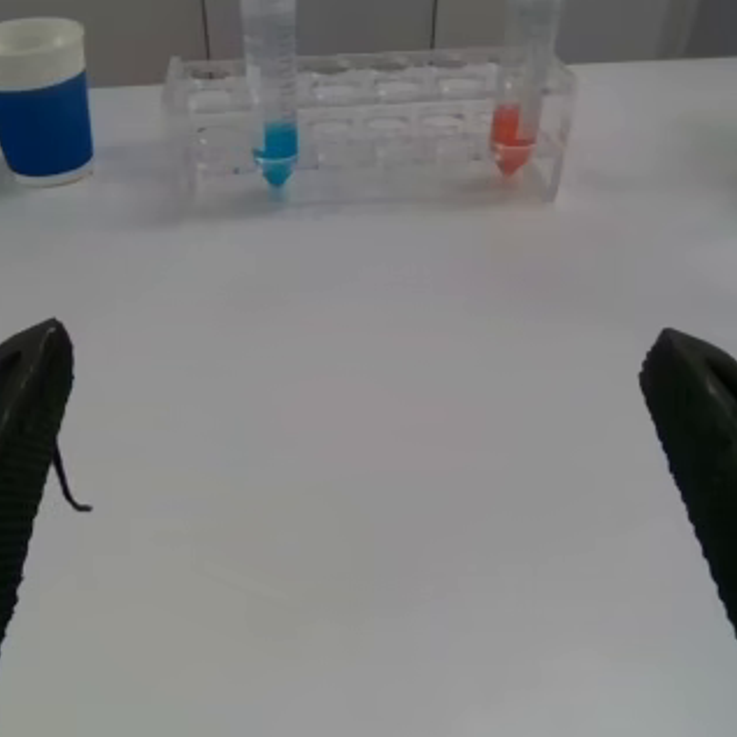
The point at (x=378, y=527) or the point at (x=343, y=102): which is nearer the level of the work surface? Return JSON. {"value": "point at (x=378, y=527)"}
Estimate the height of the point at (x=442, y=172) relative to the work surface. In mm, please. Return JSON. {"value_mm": 16}
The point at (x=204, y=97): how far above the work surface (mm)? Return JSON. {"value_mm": 63}
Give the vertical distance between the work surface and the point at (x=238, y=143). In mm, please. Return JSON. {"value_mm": 41}
